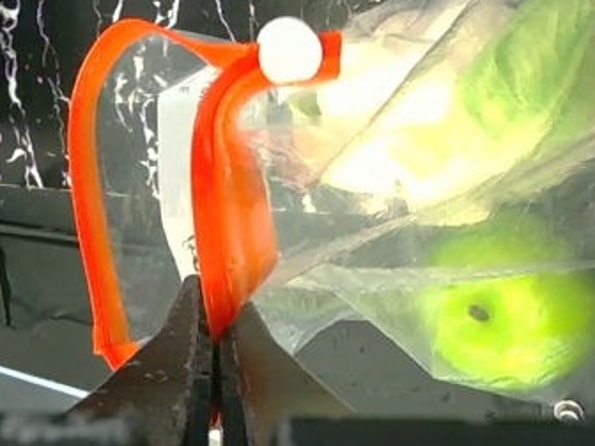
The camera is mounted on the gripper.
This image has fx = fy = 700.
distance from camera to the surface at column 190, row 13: 41.1 cm
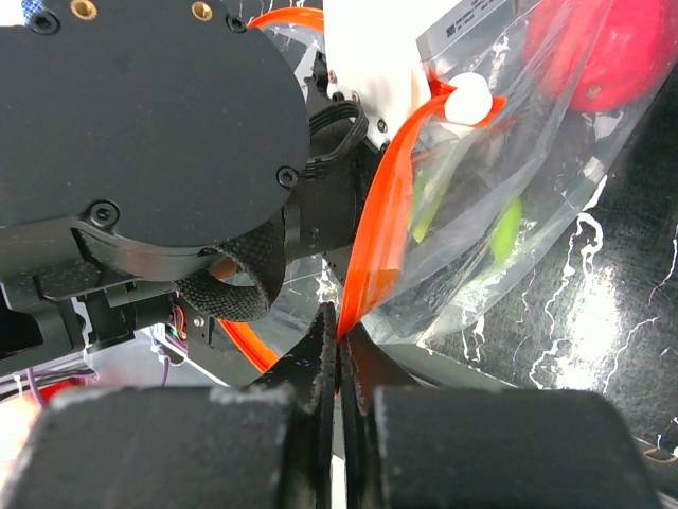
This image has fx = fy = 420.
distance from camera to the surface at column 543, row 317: 30.7 cm
